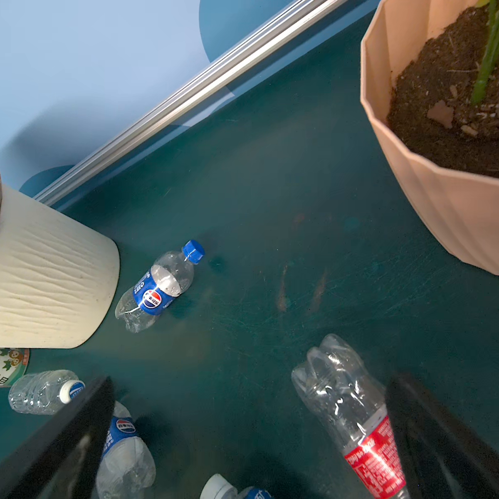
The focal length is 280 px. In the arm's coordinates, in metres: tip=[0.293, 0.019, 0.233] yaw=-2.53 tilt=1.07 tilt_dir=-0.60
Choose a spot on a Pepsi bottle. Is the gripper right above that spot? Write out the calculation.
Pepsi bottle: at (160, 287)
Going straight down, the gripper lands at: (358, 400)
Error right in the picture ≈ -0.244 m
Error up in the picture ≈ 0.128 m
Picture right, in the arm's axes = (cos(yaw), sin(yaw)) = (cos(-2.53), sin(-2.53)) = (-0.819, -0.574)
Picture up, in the arm's axes = (-sin(yaw), cos(yaw)) = (0.574, -0.819)
Move = error right × picture right + error up × picture up = -0.244 × (-0.819, -0.574) + 0.128 × (0.574, -0.819) = (0.273, 0.035) m
Goal = tip + move = (0.293, 0.019) + (0.273, 0.035) = (0.566, 0.054) m
Distance to move = √(0.273² + 0.035²) = 0.275 m
Lined up (within 0.02 m)? 0.275 ≥ 0.02, so no
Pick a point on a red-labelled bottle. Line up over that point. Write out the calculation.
Red-labelled bottle: at (352, 415)
Going straight down, the gripper lands at: (358, 400)
Error right in the picture ≈ -0.005 m
Error up in the picture ≈ -0.009 m
Picture right, in the arm's axes = (cos(yaw), sin(yaw)) = (cos(-2.53), sin(-2.53)) = (-0.819, -0.574)
Picture up, in the arm's axes = (-sin(yaw), cos(yaw)) = (0.574, -0.819)
Move = error right × picture right + error up × picture up = -0.005 × (-0.819, -0.574) + (-0.009) × (0.574, -0.819) = (-0.001, 0.010) m
Goal = tip + move = (0.293, 0.019) + (-0.001, 0.010) = (0.292, 0.029) m
Distance to move = √((-0.001)² + 0.010²) = 0.010 m
Lined up already (within 0.02 m)? 0.010 < 0.02, so yes
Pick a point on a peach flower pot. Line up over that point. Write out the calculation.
Peach flower pot: at (486, 225)
Going straight down, the gripper lands at: (358, 400)
Error right in the picture ≈ 0.097 m
Error up in the picture ≈ 0.079 m
Picture right, in the arm's axes = (cos(yaw), sin(yaw)) = (cos(-2.53), sin(-2.53)) = (-0.819, -0.574)
Picture up, in the arm's axes = (-sin(yaw), cos(yaw)) = (0.574, -0.819)
Move = error right × picture right + error up × picture up = 0.097 × (-0.819, -0.574) + 0.079 × (0.574, -0.819) = (-0.034, -0.120) m
Goal = tip + move = (0.293, 0.019) + (-0.034, -0.120) = (0.259, -0.101) m
Distance to move = √((-0.034)² + (-0.120)²) = 0.125 m
Lined up already (within 0.02 m)? 0.125 ≥ 0.02, so no
